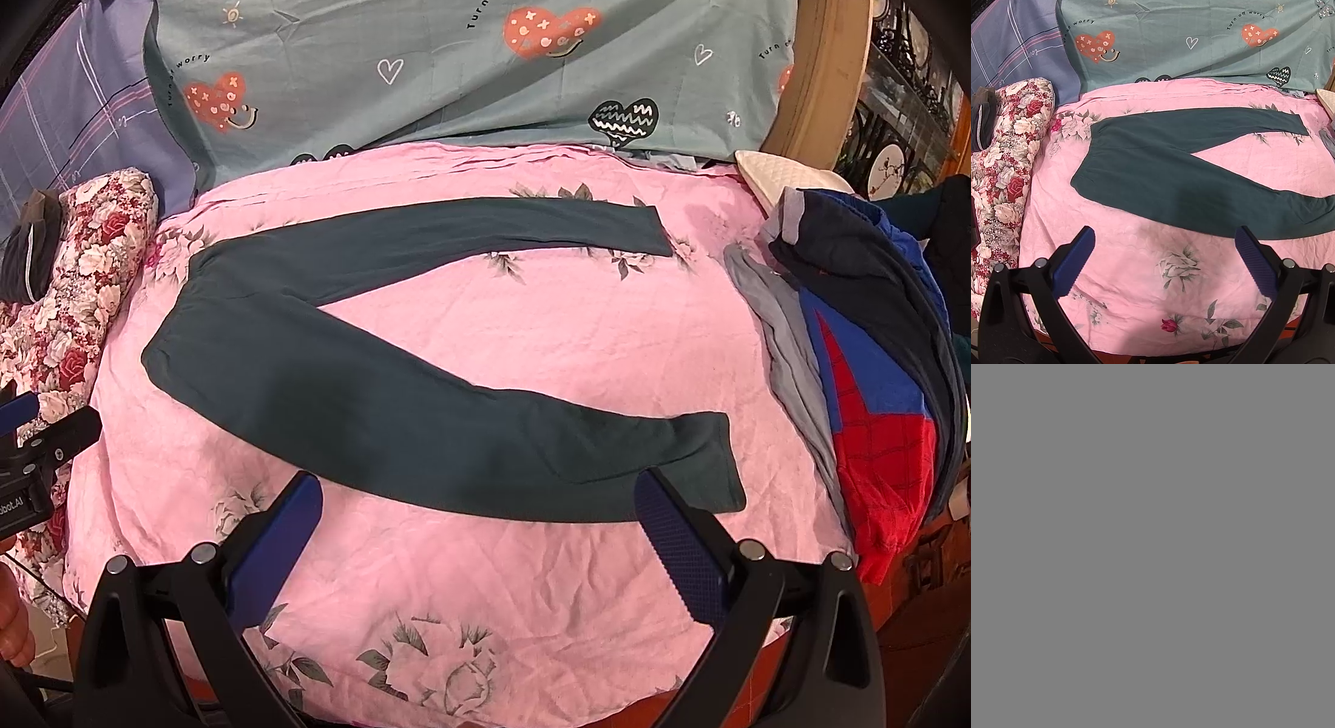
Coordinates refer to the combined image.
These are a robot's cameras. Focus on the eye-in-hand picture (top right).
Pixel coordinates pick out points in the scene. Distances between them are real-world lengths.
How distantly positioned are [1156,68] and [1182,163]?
0.402 m

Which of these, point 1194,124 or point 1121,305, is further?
point 1194,124

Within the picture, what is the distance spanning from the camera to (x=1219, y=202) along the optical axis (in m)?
0.329

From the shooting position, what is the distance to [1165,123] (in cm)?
46.0

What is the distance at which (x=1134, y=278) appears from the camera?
0.272 meters

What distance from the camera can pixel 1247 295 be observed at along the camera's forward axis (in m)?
0.217

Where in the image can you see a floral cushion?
(990, 179)

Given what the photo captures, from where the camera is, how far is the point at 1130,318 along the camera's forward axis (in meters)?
0.230

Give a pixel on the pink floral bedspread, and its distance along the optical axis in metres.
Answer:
(1153, 269), 0.279 metres

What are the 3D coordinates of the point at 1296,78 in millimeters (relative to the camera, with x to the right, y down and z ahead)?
(658, -479, 473)

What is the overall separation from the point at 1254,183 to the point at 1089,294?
0.413 meters

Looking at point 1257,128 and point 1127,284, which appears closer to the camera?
point 1127,284

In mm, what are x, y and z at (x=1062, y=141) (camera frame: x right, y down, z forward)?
(-284, -123, 474)

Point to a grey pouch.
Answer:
(978, 120)

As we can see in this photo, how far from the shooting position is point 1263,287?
0.061m

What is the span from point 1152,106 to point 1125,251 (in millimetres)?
425

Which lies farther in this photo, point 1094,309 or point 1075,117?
point 1075,117

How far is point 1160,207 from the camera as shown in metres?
0.339

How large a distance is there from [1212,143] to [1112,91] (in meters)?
0.399

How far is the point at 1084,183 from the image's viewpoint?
15.03 inches
